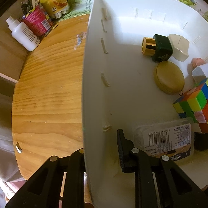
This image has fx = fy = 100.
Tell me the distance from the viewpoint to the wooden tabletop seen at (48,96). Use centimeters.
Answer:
I'd say 18.5cm.
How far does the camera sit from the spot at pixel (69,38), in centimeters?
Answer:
About 19.2cm from the camera.
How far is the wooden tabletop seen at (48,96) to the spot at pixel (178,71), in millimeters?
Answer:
Best guess: 257mm.
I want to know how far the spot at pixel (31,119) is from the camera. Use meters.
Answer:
Approximately 0.185m.
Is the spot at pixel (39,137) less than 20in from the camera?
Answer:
Yes.
